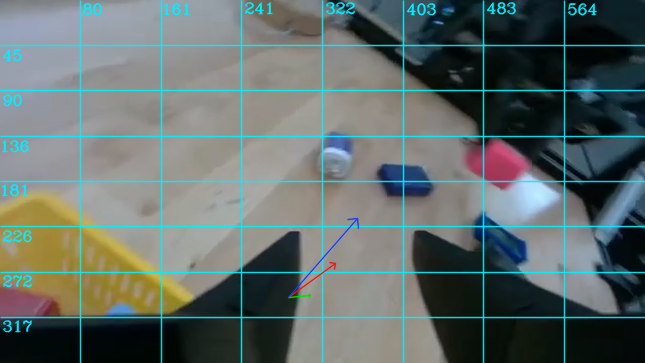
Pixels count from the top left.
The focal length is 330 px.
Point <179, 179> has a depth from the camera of 25.1 centimetres.
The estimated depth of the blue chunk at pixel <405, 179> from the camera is 35.3 centimetres.
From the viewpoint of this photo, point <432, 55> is 60.9 centimetres away.
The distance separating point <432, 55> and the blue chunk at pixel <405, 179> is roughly 36.7 centimetres.
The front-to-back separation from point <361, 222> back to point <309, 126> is 6.0 centimetres.
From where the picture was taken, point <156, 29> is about 35.8 centimetres away.
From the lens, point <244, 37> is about 43.1 centimetres away.
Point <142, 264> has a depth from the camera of 14.7 centimetres.
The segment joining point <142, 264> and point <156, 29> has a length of 31.4 centimetres.
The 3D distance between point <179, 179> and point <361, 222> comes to 16.2 centimetres.
